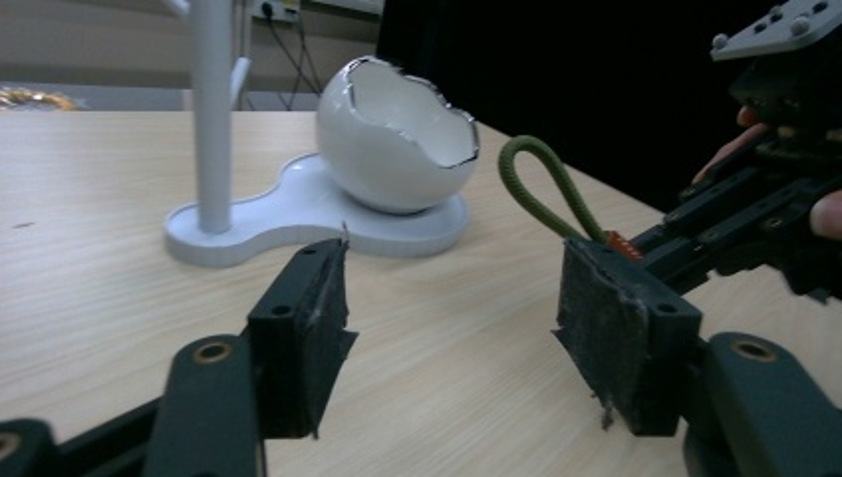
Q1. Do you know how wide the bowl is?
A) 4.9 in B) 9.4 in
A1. A)

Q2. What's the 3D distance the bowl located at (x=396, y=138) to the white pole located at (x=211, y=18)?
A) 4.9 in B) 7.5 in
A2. A)

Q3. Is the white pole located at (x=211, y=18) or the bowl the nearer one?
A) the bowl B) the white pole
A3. B)

